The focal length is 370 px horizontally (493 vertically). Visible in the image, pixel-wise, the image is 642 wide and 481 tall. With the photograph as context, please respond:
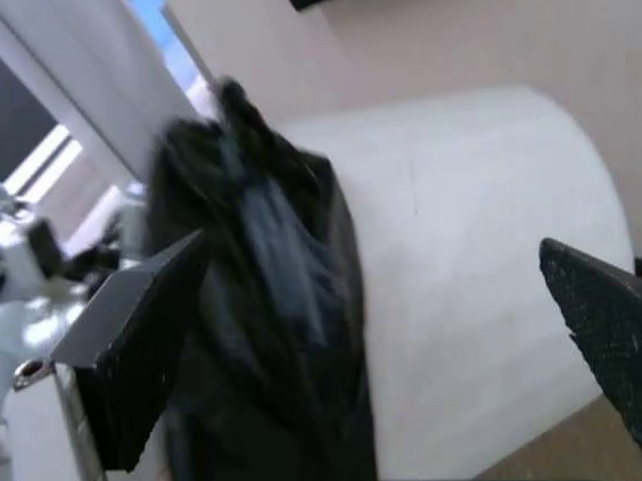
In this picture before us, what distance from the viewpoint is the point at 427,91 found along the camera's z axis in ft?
1.556

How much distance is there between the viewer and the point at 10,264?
335 mm

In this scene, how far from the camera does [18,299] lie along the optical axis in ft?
1.140

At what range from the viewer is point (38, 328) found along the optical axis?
1.127 feet

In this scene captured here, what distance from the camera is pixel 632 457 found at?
39.9 centimetres

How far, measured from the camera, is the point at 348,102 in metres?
0.589

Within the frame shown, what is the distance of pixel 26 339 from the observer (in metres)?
0.340

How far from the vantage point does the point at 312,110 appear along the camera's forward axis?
65.9cm
